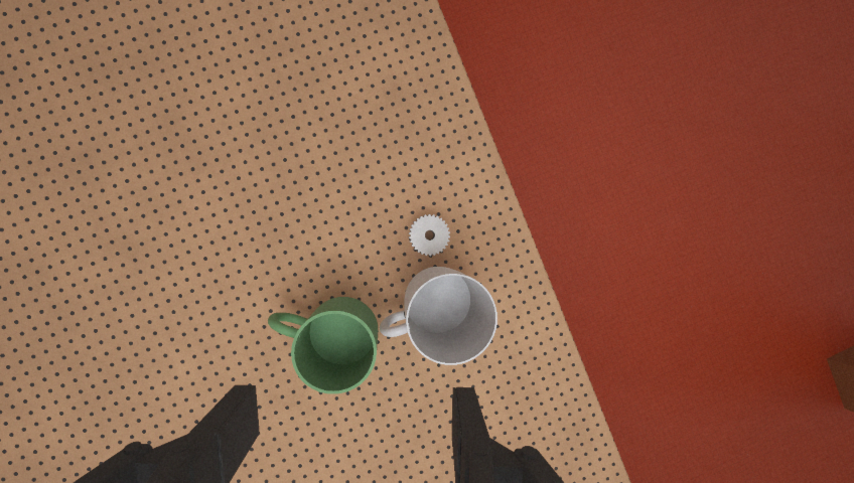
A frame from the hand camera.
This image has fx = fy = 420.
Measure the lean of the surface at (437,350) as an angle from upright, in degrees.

1°

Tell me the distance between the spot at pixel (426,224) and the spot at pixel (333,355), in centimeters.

19.1 cm

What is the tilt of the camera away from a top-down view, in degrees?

6°

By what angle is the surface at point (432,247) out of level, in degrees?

1°

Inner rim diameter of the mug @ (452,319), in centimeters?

8.5 cm

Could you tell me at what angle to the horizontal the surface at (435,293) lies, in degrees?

0°

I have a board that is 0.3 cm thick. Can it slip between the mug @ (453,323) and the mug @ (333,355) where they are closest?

Yes

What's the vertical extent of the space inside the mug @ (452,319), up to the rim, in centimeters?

10.9 cm

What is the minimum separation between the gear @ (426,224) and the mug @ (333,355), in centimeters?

8.8 cm

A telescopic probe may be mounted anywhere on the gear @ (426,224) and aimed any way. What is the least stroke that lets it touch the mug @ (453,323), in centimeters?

1.4 cm

